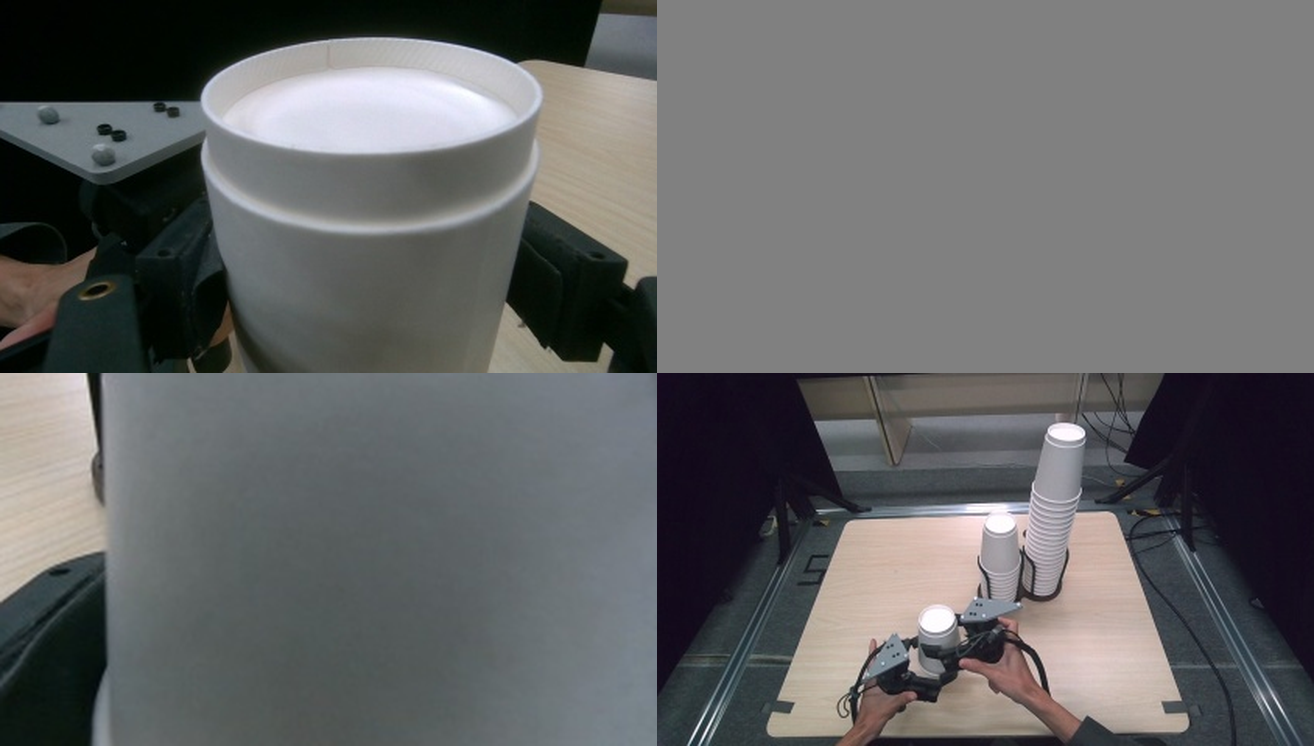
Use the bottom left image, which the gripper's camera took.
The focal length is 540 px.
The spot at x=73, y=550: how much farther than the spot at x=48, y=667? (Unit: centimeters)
18 cm

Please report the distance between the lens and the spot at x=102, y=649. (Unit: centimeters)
8 cm

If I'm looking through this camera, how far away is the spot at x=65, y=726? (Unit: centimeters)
7 cm

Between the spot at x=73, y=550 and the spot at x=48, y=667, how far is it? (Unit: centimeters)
19 cm

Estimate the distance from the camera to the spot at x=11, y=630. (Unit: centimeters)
7 cm

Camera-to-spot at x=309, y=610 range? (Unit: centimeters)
5 cm

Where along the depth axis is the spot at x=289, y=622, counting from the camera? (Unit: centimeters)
5 cm

